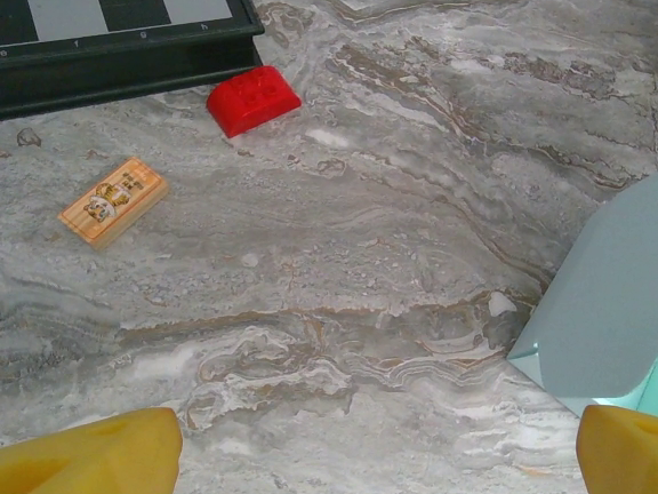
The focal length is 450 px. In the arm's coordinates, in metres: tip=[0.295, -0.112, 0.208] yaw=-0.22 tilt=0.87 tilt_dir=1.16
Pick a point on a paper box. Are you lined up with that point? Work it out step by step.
Paper box: pixel (640, 300)
Where the gripper would land if lowered vertically: (308, 446)
Gap right in the picture ≈ 0.148 m
Gap up in the picture ≈ 0.064 m
Picture right, in the arm's axes = (cos(yaw), sin(yaw)) = (cos(-0.22), sin(-0.22)) = (0.976, -0.218)
Picture up, in the arm's axes = (-sin(yaw), cos(yaw)) = (0.218, 0.976)
Move = gap right × picture right + gap up × picture up = 0.148 × (0.976, -0.218) + 0.064 × (0.218, 0.976) = (0.158, 0.030) m
Target = tip + move = (0.295, -0.112) + (0.158, 0.030) = (0.453, -0.082) m
Distance to move = √(0.158² + 0.030²) = 0.161 m
Lined up (within 0.02 m)? 0.161 ≥ 0.02, so no
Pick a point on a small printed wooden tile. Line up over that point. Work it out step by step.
Small printed wooden tile: pixel (112, 200)
Where the gripper would land if lowered vertically: (308, 446)
Gap right in the picture ≈ -0.132 m
Gap up in the picture ≈ 0.141 m
Picture right, in the arm's axes = (cos(yaw), sin(yaw)) = (cos(-0.22), sin(-0.22)) = (0.976, -0.218)
Picture up, in the arm's axes = (-sin(yaw), cos(yaw)) = (0.218, 0.976)
Move = gap right × picture right + gap up × picture up = -0.132 × (0.976, -0.218) + 0.141 × (0.218, 0.976) = (-0.098, 0.166) m
Target = tip + move = (0.295, -0.112) + (-0.098, 0.166) = (0.197, 0.054) m
Distance to move = √((-0.098)² + 0.166²) = 0.193 m
Lined up already (within 0.02 m)? 0.193 ≥ 0.02, so no
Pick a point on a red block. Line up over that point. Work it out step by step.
Red block: pixel (254, 101)
Where the gripper would land if lowered vertically: (308, 446)
Gap right in the picture ≈ -0.054 m
Gap up in the picture ≈ 0.229 m
Picture right, in the arm's axes = (cos(yaw), sin(yaw)) = (cos(-0.22), sin(-0.22)) = (0.976, -0.218)
Picture up, in the arm's axes = (-sin(yaw), cos(yaw)) = (0.218, 0.976)
Move = gap right × picture right + gap up × picture up = -0.054 × (0.976, -0.218) + 0.229 × (0.218, 0.976) = (-0.003, 0.235) m
Target = tip + move = (0.295, -0.112) + (-0.003, 0.235) = (0.292, 0.123) m
Distance to move = √((-0.003)² + 0.235²) = 0.235 m
Lined up already (within 0.02 m)? 0.235 ≥ 0.02, so no
